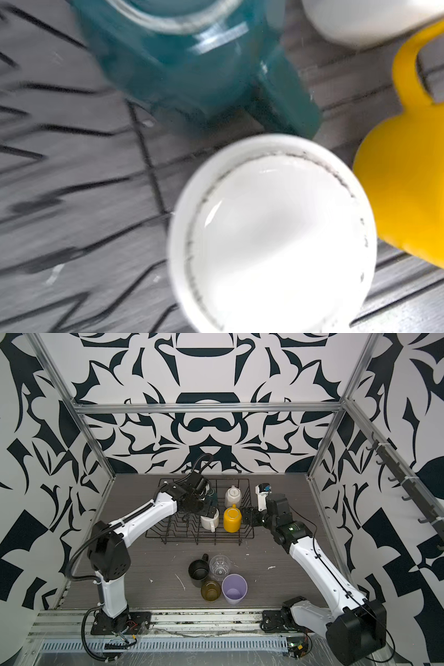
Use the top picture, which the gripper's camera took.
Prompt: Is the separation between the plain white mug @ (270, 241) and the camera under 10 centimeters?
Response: no

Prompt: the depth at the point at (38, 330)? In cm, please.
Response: About 23.6 centimeters from the camera.

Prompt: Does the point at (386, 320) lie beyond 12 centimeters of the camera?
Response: yes

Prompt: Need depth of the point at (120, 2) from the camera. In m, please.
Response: The point at (120, 2) sits about 0.102 meters away.

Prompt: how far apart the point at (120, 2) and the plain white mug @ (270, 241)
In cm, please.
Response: I'd say 9.1 centimeters.

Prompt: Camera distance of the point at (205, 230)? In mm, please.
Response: That's 133 millimeters.

